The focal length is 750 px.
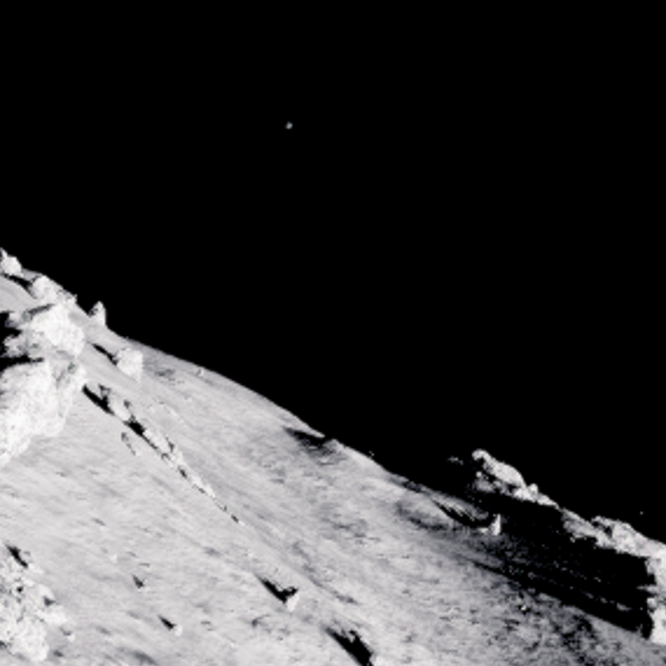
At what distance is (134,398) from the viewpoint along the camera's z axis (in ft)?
170

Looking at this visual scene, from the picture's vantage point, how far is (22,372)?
562 inches

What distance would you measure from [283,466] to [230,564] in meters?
56.0

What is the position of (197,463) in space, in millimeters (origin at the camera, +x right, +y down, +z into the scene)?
(-8411, 7819, 44694)

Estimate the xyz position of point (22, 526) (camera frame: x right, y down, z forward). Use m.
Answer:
(-5.82, 3.62, 13.34)

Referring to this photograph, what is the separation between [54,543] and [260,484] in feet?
151

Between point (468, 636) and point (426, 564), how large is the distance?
19.0 meters

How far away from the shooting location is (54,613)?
1044cm

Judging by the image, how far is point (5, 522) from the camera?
12893 millimetres

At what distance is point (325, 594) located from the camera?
30.5m

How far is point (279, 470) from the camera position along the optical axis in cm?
7278

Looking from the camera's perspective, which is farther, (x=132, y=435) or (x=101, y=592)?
(x=132, y=435)

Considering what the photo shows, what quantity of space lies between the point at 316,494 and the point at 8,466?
2321 inches

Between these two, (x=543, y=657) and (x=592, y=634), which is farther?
(x=592, y=634)

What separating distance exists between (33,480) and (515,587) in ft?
212

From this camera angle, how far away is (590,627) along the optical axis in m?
68.9

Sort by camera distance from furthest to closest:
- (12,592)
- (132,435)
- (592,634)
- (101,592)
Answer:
(592,634), (132,435), (101,592), (12,592)

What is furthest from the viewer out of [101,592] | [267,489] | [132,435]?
[267,489]

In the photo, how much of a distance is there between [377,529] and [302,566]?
39.5m

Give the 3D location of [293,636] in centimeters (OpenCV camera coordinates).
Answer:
(-120, 756, 1946)

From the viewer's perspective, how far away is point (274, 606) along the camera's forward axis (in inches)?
816

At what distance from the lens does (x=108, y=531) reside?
16.6 meters

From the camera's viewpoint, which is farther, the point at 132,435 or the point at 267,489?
the point at 267,489
